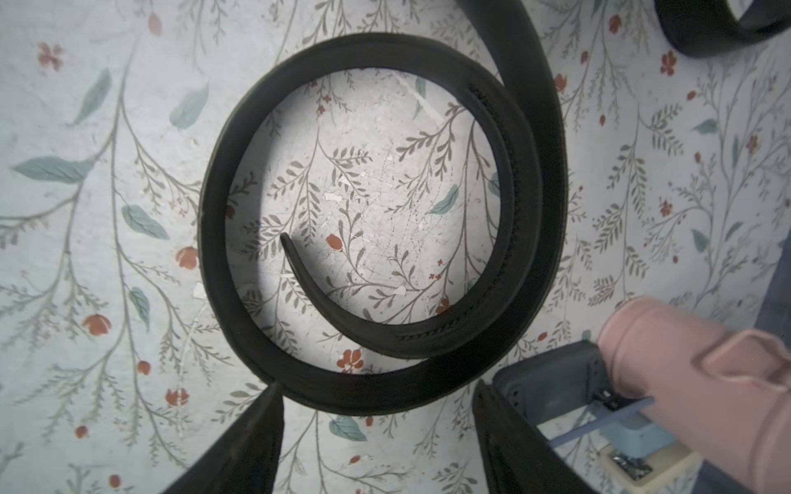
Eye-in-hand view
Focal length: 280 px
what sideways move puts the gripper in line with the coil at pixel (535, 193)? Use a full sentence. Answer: To line the gripper up with the coil at pixel (535, 193), it needs to move 9.3 cm right.
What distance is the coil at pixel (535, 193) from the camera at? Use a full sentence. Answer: The coil at pixel (535, 193) lies at roughly 17.3 cm from the camera.
